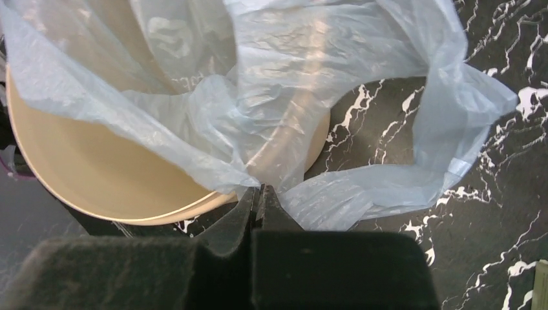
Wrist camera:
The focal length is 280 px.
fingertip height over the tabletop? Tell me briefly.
The drop is 9.6 in.
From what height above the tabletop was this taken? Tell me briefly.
The camera is at 15.2 in.
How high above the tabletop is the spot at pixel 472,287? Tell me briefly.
It's 0.0 in up.
